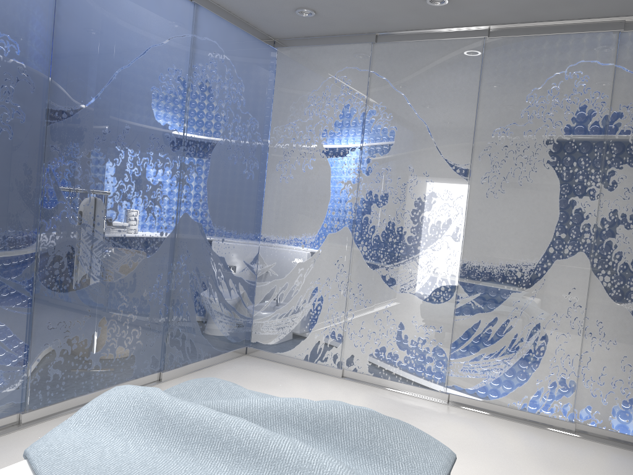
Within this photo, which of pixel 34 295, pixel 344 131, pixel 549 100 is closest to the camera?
pixel 34 295

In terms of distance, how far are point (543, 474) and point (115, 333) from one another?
105 inches

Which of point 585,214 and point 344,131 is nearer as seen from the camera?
point 585,214

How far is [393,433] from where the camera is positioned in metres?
1.99

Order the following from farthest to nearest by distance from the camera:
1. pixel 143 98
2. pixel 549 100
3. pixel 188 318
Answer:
pixel 188 318
pixel 549 100
pixel 143 98

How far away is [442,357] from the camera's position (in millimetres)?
4071

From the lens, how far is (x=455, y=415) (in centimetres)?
382

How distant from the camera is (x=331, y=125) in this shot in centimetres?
446

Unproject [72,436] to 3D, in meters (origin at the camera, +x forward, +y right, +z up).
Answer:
(1.91, -0.85, -0.70)

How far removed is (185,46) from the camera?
380 centimetres

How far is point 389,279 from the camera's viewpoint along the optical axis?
426 cm

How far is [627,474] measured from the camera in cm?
313

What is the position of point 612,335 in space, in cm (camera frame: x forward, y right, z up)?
(360, 194, -64)

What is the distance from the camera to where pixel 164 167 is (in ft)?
12.3

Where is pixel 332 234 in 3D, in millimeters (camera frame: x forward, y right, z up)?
(4455, 128, 28)

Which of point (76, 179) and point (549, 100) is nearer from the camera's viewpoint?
point (76, 179)

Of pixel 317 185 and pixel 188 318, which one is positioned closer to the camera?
pixel 188 318

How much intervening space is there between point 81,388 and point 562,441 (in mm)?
3045

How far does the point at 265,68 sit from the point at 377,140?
117 cm

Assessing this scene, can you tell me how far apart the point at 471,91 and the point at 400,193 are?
0.90 metres

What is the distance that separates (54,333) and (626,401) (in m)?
3.57

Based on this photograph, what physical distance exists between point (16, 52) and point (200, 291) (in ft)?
6.74

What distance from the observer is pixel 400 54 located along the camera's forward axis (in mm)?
4216
